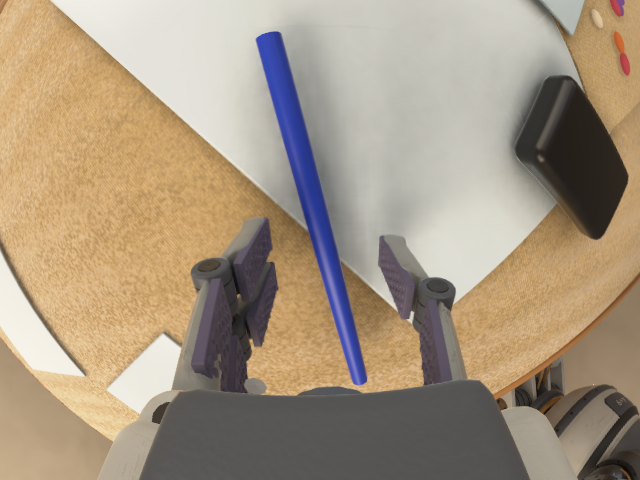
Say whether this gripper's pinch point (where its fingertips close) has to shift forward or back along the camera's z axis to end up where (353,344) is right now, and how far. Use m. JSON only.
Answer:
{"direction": "forward", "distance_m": 0.030}

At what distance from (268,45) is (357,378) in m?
0.204

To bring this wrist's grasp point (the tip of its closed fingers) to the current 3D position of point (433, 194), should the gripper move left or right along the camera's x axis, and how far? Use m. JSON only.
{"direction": "right", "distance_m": 0.063}

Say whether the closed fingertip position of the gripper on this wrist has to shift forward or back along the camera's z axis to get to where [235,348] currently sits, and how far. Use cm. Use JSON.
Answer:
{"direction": "back", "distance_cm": 4.1}

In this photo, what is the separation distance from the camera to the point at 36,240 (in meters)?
0.172

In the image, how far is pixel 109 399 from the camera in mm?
283

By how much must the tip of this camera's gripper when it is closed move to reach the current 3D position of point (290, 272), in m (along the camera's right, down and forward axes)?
(-0.023, 0.008, 0.048)

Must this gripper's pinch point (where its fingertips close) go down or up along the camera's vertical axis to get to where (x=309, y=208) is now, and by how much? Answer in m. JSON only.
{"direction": "up", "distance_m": 0.028}

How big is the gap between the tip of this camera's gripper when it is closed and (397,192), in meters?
0.060

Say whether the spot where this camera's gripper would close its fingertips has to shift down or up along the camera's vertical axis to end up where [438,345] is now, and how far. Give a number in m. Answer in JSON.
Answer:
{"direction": "down", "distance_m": 0.017}

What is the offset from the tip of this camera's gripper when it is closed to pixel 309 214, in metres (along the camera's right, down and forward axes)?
(-0.008, -0.026, -0.005)

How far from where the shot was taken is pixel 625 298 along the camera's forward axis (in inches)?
40.52

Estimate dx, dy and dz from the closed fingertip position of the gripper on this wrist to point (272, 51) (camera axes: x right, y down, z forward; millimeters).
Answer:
(-23, -94, -36)

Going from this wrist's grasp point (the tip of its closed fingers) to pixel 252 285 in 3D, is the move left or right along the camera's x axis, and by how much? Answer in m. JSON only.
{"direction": "left", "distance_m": 0.030}

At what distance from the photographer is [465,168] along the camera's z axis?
143 mm

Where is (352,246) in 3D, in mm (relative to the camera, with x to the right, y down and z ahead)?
(19, 4, 162)

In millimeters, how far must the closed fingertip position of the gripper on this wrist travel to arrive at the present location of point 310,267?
47

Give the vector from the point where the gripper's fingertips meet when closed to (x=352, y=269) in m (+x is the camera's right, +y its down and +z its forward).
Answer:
(0.017, 0.004, 0.037)
